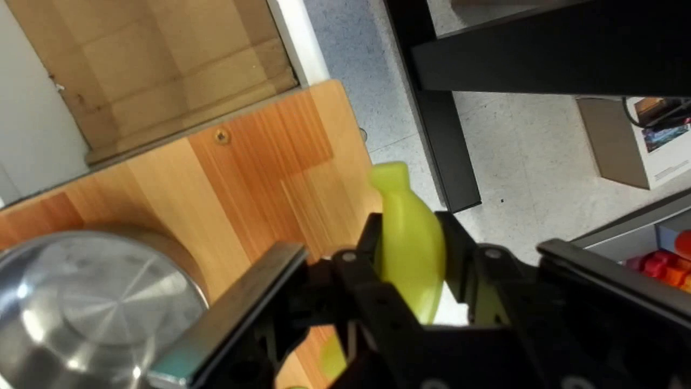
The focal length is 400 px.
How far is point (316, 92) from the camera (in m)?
0.183
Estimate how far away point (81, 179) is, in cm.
17.7
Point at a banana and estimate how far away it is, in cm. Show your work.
Position in the image: (413, 242)
Endpoints: (378, 244), (445, 241)
Apparent span = sqrt((445 - 378)^2 + (244 - 241)^2) = 67 px
Real span ≈ 2.5 cm
Depth = focal length * real span / apparent span = 400 * 2.5 / 67 = 14.9 cm
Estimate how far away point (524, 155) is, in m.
0.866
